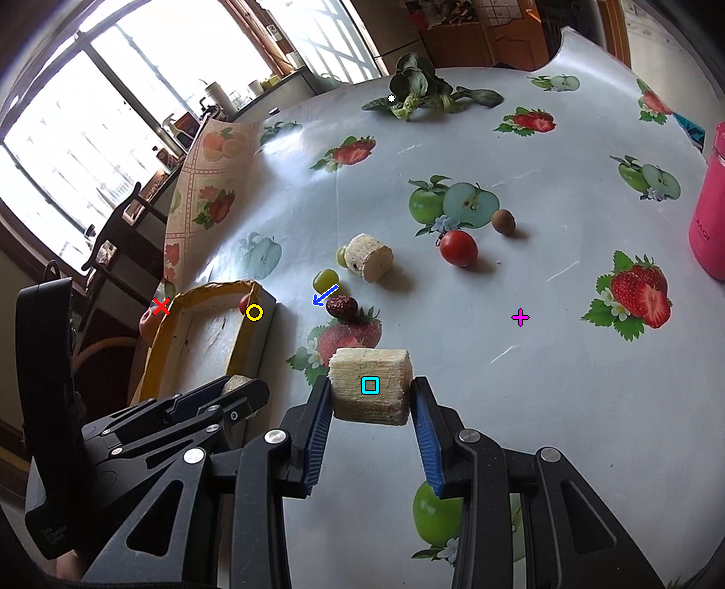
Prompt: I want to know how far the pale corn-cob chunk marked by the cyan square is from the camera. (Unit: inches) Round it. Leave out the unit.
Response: 4

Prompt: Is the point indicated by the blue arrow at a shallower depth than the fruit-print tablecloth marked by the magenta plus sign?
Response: no

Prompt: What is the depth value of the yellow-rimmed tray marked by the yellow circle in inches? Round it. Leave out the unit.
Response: 10

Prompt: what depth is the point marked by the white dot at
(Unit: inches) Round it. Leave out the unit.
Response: 14

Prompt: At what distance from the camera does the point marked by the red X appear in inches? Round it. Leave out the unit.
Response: 14

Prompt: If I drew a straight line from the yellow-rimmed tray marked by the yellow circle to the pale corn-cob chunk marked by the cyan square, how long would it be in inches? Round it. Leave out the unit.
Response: 8

